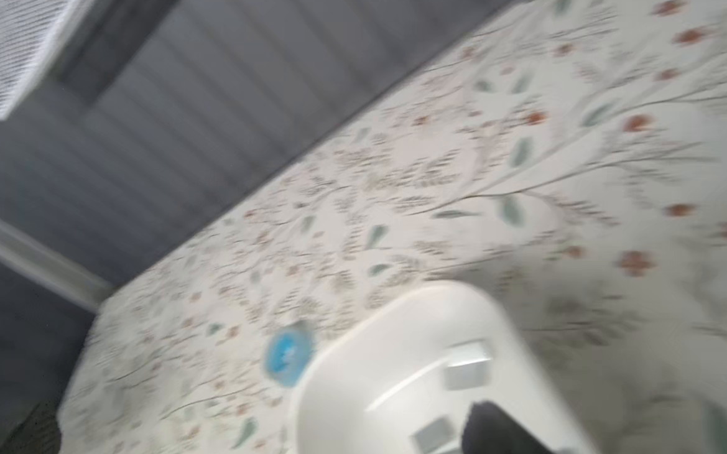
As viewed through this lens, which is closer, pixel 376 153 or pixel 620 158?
pixel 620 158

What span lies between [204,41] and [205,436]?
47.4 centimetres

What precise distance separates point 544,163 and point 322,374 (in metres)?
0.238

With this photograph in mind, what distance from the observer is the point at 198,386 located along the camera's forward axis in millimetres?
513

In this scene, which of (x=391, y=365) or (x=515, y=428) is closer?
(x=515, y=428)

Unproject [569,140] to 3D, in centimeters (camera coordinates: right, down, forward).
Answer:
(15.7, -6.7, 37.9)

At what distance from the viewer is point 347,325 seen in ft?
1.373

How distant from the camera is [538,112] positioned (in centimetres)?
41.1

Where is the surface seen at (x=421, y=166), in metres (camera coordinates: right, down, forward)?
(0.056, -0.062, 0.470)

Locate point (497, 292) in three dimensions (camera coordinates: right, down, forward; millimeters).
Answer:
(93, 43, 349)

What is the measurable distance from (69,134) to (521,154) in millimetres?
685

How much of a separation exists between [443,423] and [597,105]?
26.0 cm

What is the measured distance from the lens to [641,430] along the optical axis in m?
0.264

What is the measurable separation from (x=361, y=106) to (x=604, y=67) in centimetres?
32.2

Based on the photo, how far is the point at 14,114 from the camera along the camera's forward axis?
0.587 metres

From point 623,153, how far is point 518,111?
0.337ft

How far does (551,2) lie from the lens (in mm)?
473

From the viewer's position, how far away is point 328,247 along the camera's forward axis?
0.495 meters

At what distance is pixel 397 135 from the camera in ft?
1.709

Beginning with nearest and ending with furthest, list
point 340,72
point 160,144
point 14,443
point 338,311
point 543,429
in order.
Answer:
point 14,443
point 543,429
point 338,311
point 340,72
point 160,144

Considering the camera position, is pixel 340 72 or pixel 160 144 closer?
pixel 340 72

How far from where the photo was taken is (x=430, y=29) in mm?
565

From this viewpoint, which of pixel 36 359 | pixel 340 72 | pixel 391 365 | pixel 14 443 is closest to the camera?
pixel 14 443
